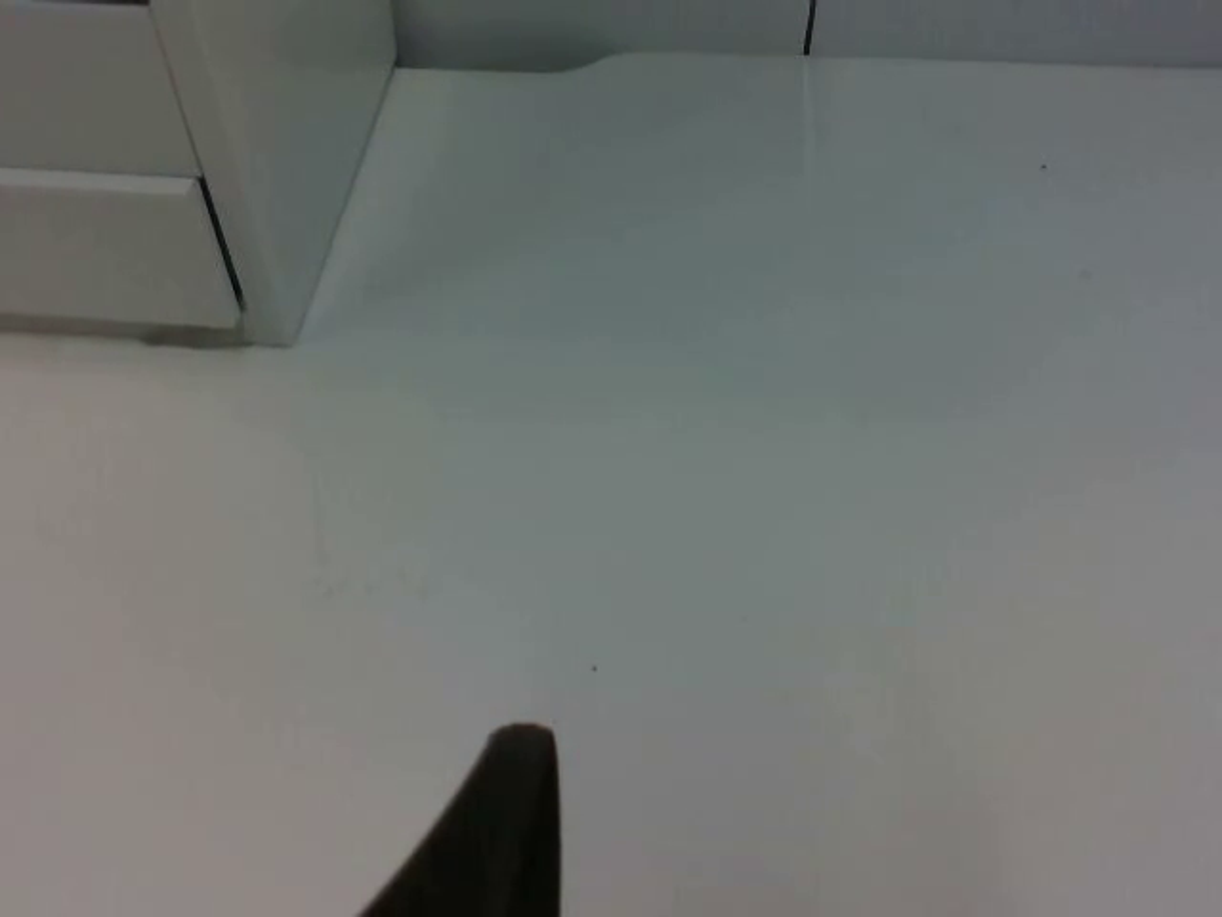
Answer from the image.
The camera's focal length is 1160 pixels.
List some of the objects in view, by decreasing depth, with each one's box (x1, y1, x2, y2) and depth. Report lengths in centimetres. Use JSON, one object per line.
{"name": "white drawer unit", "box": [0, 168, 239, 329], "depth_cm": 49.8}
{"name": "white drawer unit", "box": [0, 0, 199, 176], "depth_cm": 43.9}

